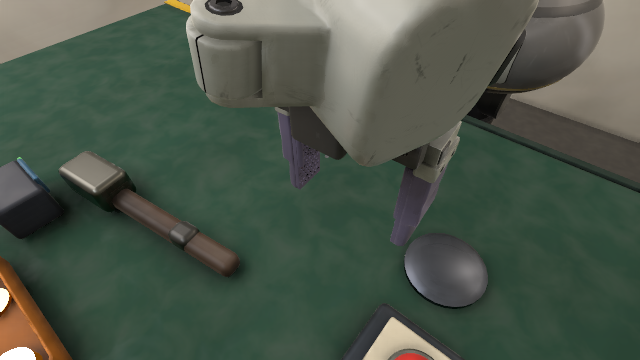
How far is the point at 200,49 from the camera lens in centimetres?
9.0

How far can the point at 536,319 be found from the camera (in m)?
0.366

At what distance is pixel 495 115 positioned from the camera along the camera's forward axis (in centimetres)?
77.8

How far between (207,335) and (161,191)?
0.232 metres

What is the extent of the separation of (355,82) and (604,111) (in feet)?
7.112

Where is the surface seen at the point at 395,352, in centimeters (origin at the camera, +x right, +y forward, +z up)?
(7.0, 31.4, -16.0)

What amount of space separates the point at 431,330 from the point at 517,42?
0.328 meters

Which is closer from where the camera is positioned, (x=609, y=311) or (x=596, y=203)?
(x=609, y=311)

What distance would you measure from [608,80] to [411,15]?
2.097 metres

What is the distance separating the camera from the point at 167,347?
35.4 centimetres

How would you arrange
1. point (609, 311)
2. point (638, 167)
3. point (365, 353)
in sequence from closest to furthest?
1. point (365, 353)
2. point (609, 311)
3. point (638, 167)

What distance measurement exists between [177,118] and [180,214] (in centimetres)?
22.5

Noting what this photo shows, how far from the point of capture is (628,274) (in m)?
0.399

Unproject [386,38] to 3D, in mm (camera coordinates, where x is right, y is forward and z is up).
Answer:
(15, 78, 33)

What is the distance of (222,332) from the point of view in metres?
0.363

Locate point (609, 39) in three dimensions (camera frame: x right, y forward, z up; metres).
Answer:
(1.303, 1.523, 0.632)

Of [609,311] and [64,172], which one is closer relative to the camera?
[609,311]

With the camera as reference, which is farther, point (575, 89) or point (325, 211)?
point (575, 89)

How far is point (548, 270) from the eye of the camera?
0.404 meters

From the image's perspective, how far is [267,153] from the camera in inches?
21.57

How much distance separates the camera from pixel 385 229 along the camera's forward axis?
0.447m

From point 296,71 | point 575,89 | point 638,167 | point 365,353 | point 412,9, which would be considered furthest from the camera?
point 575,89

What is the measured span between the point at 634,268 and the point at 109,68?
37.87 inches
